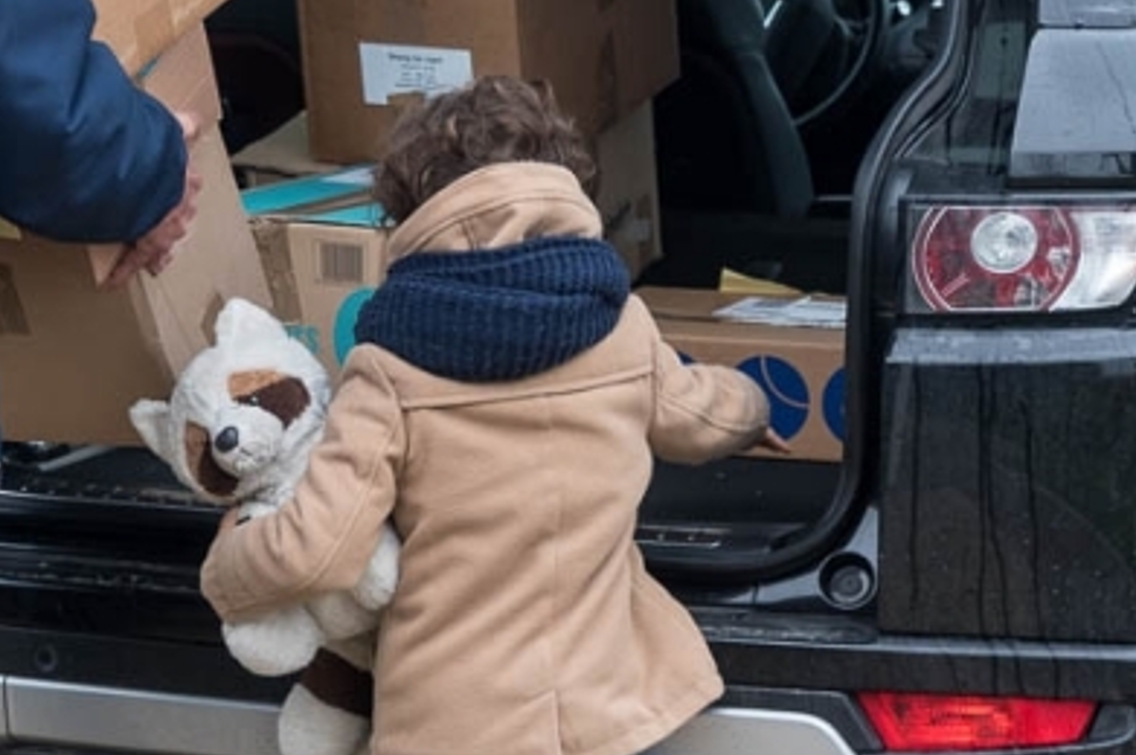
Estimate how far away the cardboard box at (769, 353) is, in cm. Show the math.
Edges: (643, 298), (844, 299)
True span: about 23.1 cm
Span in pixels = sqrt((844 - 643)^2 + (299 - 298)^2) = 201 px
Focal length: about 3190 px
Depth = focal length * true span / span in pixels = 3190 * 23.1 / 201 = 366.6 cm
